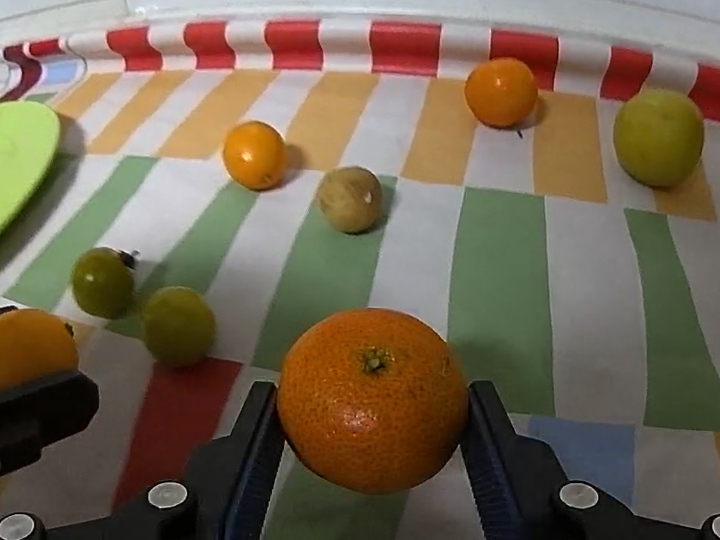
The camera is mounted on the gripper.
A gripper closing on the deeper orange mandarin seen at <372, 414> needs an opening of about 0.040 m.
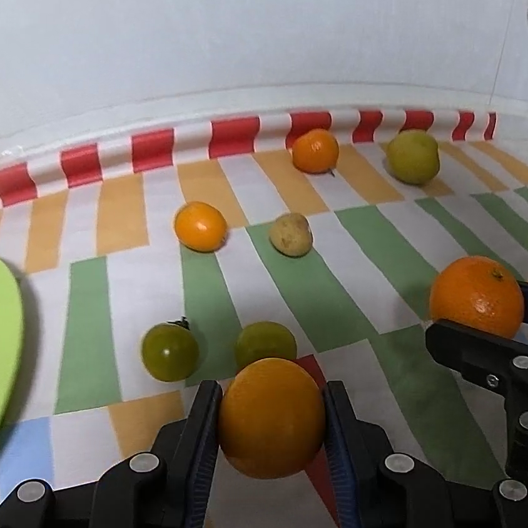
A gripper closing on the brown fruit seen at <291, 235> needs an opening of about 0.026 m.
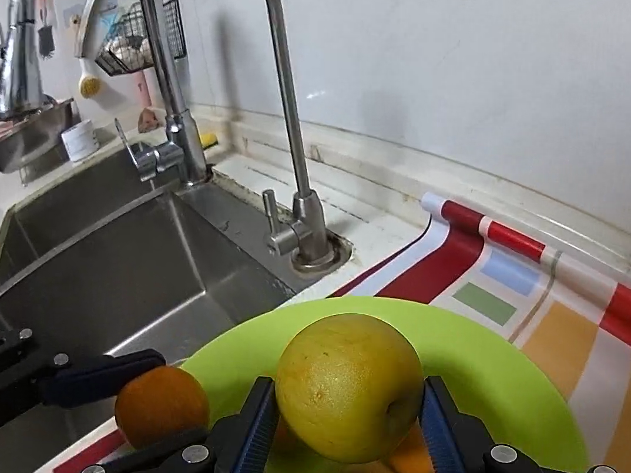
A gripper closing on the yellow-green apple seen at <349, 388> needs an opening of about 0.046 m.
